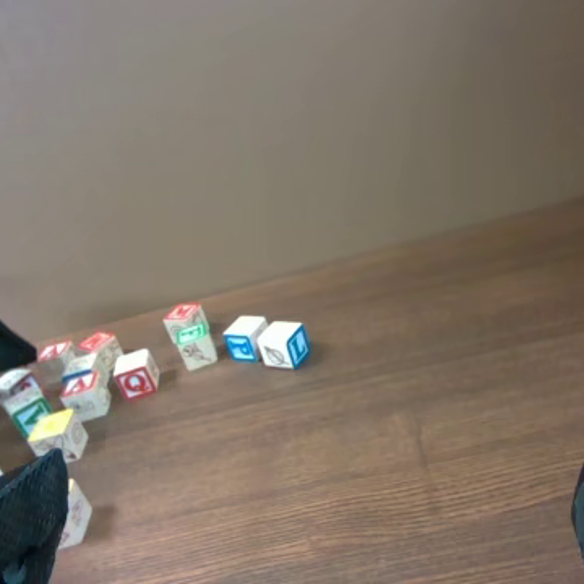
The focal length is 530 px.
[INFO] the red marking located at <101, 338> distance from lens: 53.3 cm
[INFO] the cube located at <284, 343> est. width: 4.3 cm
